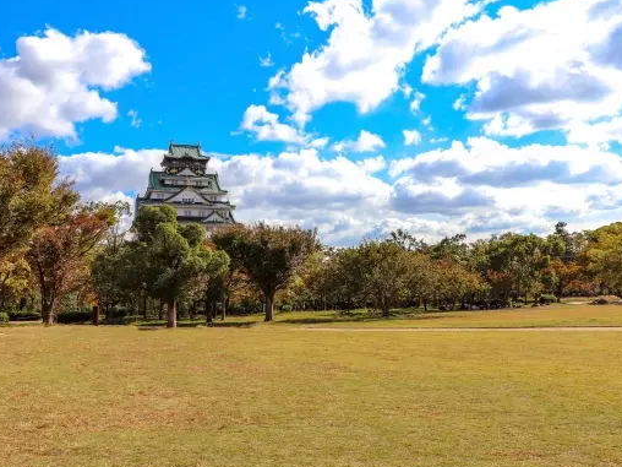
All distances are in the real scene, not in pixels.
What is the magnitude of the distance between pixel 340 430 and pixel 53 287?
3651 cm

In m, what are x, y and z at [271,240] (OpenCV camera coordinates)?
(-3.21, 0.60, 45.72)

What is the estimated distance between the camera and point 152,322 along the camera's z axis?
4631cm

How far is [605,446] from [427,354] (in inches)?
421

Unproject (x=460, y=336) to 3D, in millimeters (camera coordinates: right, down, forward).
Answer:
(6995, 4804, 26850)

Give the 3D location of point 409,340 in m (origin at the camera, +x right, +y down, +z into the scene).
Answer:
(4.26, 4.62, 24.86)

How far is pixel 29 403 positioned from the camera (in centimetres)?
1019

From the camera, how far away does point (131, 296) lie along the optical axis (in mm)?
50457

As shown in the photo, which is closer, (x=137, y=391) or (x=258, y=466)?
(x=258, y=466)

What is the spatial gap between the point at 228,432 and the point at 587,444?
5.08 meters

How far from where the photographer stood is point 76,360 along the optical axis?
16255mm

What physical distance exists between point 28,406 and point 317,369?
7.18m

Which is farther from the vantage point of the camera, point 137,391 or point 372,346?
point 372,346

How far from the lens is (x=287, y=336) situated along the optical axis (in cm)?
2773

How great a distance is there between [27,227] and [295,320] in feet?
85.0

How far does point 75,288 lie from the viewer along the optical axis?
4659cm

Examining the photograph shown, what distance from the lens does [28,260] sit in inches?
1542

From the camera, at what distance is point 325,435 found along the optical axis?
8.31m

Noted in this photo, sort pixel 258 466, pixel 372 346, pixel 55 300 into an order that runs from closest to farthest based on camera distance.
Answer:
pixel 258 466 → pixel 372 346 → pixel 55 300

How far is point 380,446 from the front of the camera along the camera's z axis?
25.7ft

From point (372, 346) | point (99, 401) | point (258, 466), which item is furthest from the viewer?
point (372, 346)

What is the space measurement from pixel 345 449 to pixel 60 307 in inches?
1966

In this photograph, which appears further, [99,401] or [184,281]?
[184,281]
